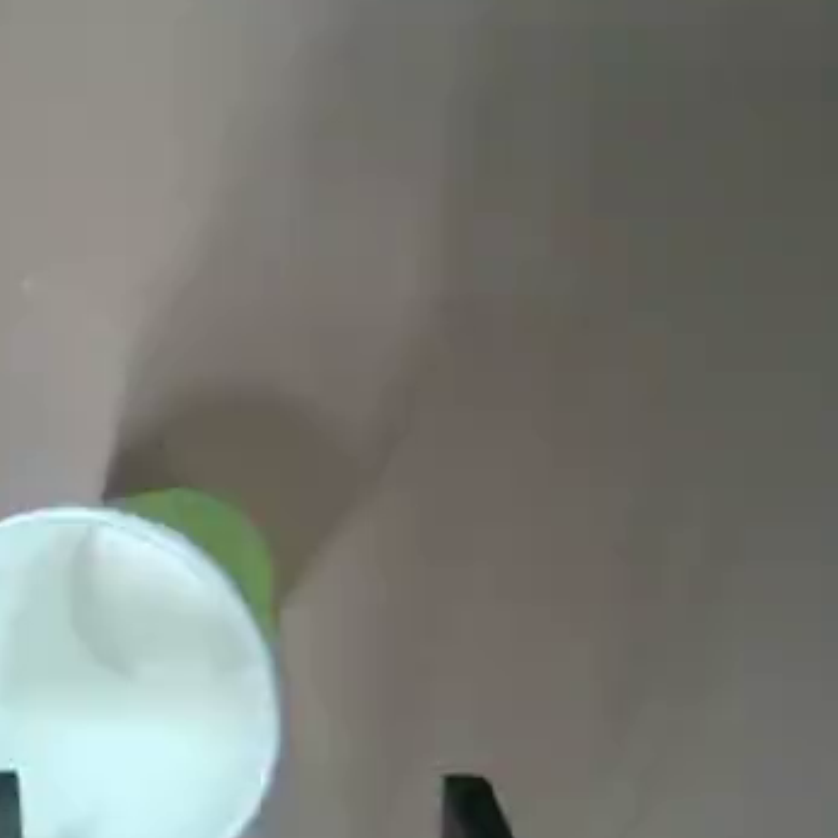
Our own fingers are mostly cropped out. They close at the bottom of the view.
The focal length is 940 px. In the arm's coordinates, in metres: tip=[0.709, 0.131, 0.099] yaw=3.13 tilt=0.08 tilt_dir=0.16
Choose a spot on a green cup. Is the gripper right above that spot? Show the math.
Green cup: at (85, 706)
Where the gripper would land: (239, 791)
Gap right in the image ≈ -0.048 m
Gap up in the image ≈ -0.010 m, after correcting for the viewing angle (in raw pixels, the point is above the landing spot)
Image right, in the arm's axes = (cos(yaw), sin(yaw)) = (cos(3.13), sin(3.13)) = (-1.000, 0.012)
Image up, in the arm's axes = (-sin(yaw), cos(yaw)) = (-0.012, -1.000)
Move = gap right * image right + gap up * image up = -0.048 * (-1.000, 0.012) + (-0.010) * (-0.012, -1.000) = (0.048, 0.009) m
Goal = tip + move = (0.709, 0.131) + (0.048, 0.009) = (0.757, 0.140) m
Distance to move = sqrt(0.048^2 + 0.009^2) = 0.049 m
Lined up (within 0.02 m)? 0.049 >= 0.02, so no
